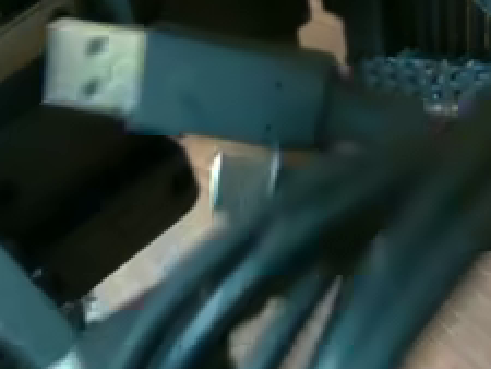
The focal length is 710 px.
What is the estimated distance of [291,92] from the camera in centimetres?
12.9

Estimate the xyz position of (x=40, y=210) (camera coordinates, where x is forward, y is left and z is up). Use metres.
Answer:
(0.151, 0.045, -0.006)

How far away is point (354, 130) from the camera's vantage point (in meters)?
0.132

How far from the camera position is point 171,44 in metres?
0.127

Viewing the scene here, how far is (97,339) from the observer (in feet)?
0.322

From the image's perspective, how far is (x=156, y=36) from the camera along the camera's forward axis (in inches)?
5.03

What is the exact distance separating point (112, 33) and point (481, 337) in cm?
21.6

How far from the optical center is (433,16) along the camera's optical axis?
0.500ft

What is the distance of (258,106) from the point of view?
0.129 metres

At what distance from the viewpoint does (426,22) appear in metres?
0.155

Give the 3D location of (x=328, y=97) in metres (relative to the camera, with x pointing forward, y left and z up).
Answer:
(0.130, -0.014, 0.015)

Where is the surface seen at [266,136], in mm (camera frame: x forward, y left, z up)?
(130, -3, 9)

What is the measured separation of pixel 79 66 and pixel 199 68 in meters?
0.023

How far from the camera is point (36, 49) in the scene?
0.454ft
